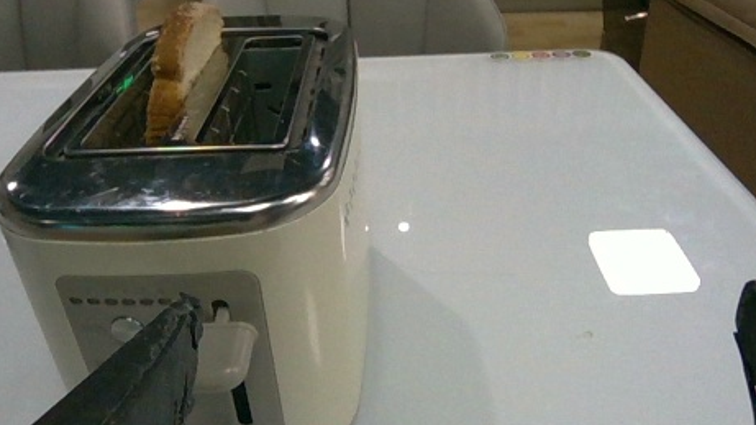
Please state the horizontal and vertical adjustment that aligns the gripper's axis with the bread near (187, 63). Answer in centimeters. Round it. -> 11 cm to the left, 6 cm down
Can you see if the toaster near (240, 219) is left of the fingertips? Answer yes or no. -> yes
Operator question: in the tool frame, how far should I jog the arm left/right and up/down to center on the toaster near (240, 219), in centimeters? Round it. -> 7 cm to the left, 8 cm down
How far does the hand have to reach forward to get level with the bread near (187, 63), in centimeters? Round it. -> ~24 cm
